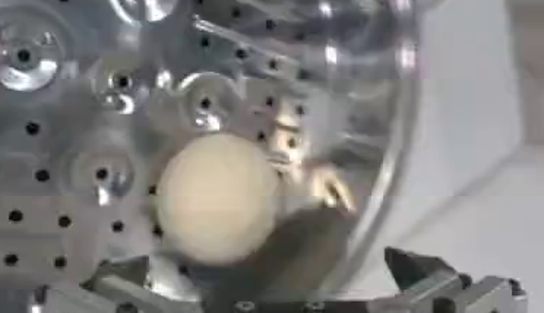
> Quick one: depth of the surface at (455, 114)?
25.0 in.
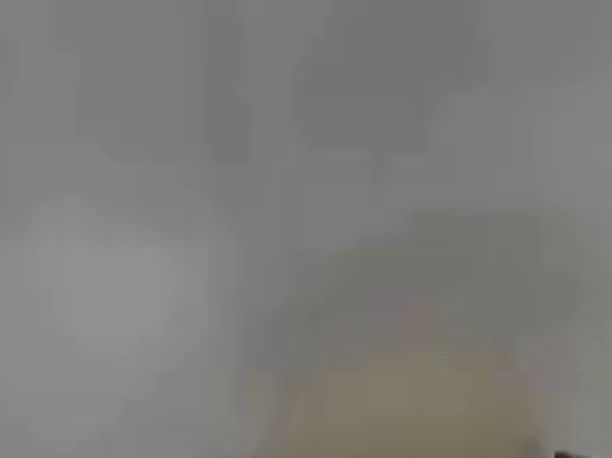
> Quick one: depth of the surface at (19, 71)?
8.1 in.
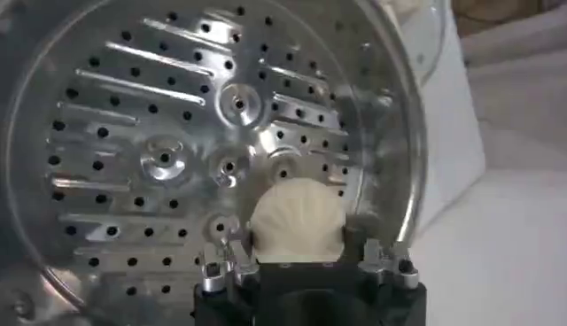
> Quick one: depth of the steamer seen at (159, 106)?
8.4 in.
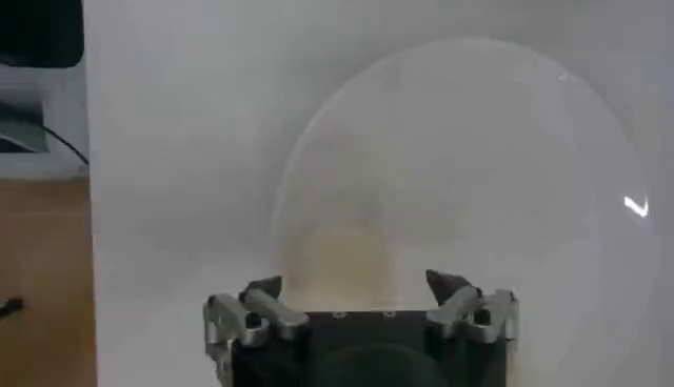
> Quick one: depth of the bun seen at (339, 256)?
10.1 in.
